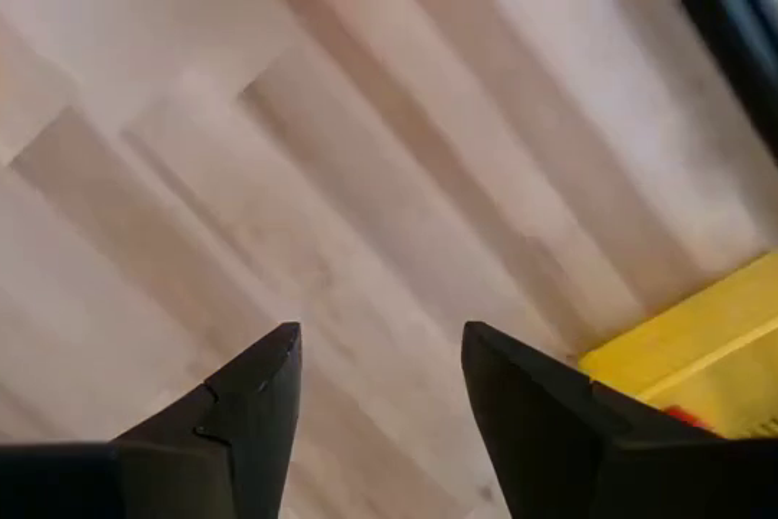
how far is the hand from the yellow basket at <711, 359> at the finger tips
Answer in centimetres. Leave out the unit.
16.8

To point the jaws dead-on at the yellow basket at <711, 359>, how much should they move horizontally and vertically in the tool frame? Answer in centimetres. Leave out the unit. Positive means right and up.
14.2, -5.2

